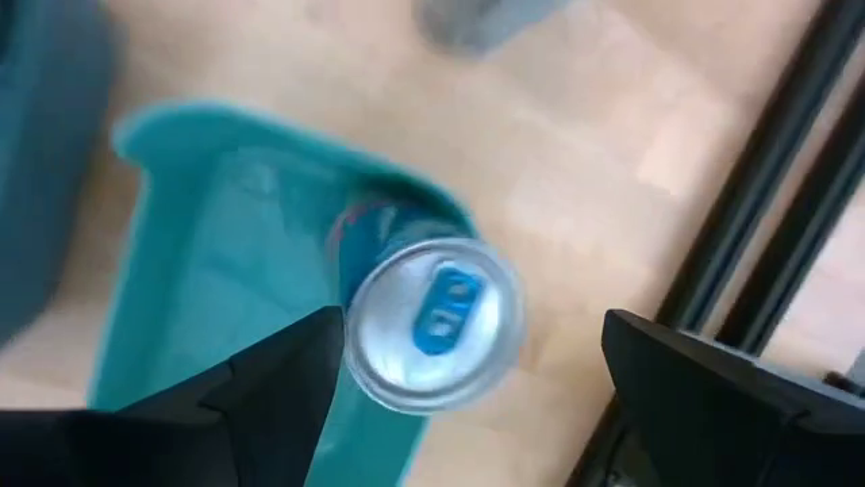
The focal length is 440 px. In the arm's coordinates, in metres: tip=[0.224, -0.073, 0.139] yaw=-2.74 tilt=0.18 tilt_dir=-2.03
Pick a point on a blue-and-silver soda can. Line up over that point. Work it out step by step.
Blue-and-silver soda can: at (427, 283)
Spot straight below the gripper: (460, 294)
Gap right in the image ≈ -0.010 m
Gap up in the image ≈ 0.003 m
Image right, in the arm's axes = (cos(yaw), sin(yaw)) = (cos(-2.74), sin(-2.74)) = (-0.920, -0.391)
Image up, in the arm's axes = (-sin(yaw), cos(yaw)) = (0.391, -0.920)
Move = gap right · image right + gap up · image up = -0.010 · (-0.920, -0.391) + 0.003 · (0.391, -0.920) = (0.010, 0.001) m
Goal = tip + move = (0.224, -0.073) + (0.010, 0.001) = (0.234, -0.072) m
Distance to move = √(0.010² + 0.001²) = 0.010 m
Already lined up (within 0.02 m)? 0.010 < 0.02, so yes
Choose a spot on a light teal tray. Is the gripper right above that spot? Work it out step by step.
Light teal tray: at (250, 183)
Spot straight below the gripper: (460, 294)
Gap right in the image ≈ -0.089 m
Gap up in the image ≈ 0.021 m
Image right, in the arm's axes = (cos(yaw), sin(yaw)) = (cos(-2.74), sin(-2.74)) = (-0.920, -0.391)
Image up, in the arm's axes = (-sin(yaw), cos(yaw)) = (0.391, -0.920)
Move = gap right · image right + gap up · image up = -0.089 · (-0.920, -0.391) + 0.021 · (0.391, -0.920) = (0.090, 0.015) m
Goal = tip + move = (0.224, -0.073) + (0.090, 0.015) = (0.314, -0.058) m
Distance to move = √(0.090² + 0.015²) = 0.091 m
Lined up (within 0.02 m)? 0.091 ≥ 0.02, so no
